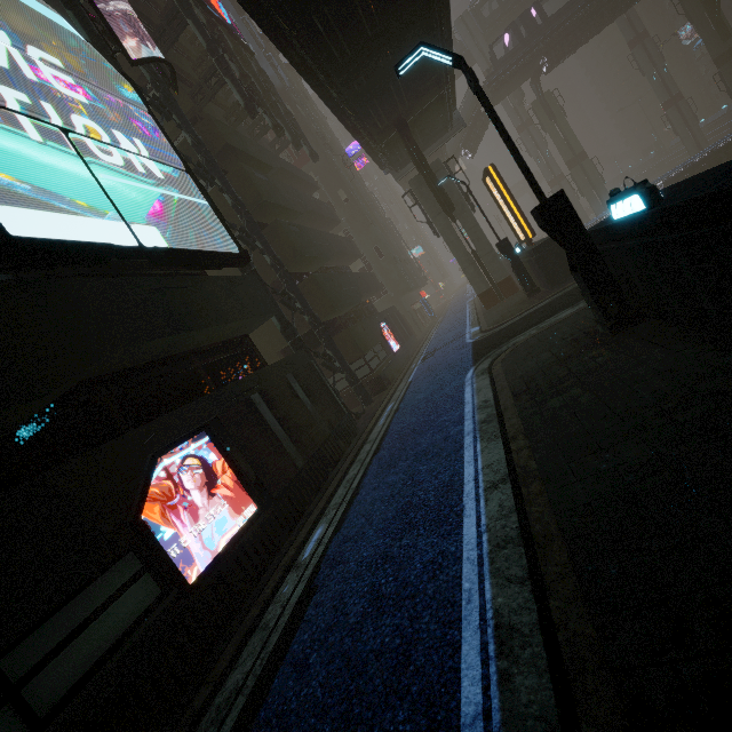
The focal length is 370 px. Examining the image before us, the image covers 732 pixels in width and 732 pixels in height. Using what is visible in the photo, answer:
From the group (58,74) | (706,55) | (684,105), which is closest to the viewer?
(58,74)

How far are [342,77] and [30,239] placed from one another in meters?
12.1

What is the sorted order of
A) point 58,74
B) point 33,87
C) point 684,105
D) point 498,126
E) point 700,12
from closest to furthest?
point 498,126
point 33,87
point 58,74
point 700,12
point 684,105

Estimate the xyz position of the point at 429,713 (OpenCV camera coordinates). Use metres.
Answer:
(0.50, 2.71, 2.86)

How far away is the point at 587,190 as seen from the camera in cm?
4375

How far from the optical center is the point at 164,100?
15555 mm

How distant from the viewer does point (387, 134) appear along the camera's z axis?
63.8 ft

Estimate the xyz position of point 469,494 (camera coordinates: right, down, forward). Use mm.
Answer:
(1496, 1859, 5289)

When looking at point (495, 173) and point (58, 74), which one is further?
point (495, 173)

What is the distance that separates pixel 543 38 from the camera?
36.4 metres

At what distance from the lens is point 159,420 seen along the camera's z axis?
6.71 m

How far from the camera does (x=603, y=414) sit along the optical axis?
5.12m

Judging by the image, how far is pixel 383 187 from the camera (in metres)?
77.6

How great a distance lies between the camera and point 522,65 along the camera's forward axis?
37875 millimetres

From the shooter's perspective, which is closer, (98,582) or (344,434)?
(98,582)

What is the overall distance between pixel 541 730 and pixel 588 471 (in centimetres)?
263

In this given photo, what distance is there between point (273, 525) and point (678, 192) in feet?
29.3

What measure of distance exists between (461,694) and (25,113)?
11747 millimetres

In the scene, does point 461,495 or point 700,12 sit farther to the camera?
point 700,12

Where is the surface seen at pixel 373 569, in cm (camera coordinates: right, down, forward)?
(10, 279, 503)

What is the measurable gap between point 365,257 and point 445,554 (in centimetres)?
3276

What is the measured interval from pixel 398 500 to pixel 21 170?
9.04m

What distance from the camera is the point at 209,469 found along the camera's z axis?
707 centimetres
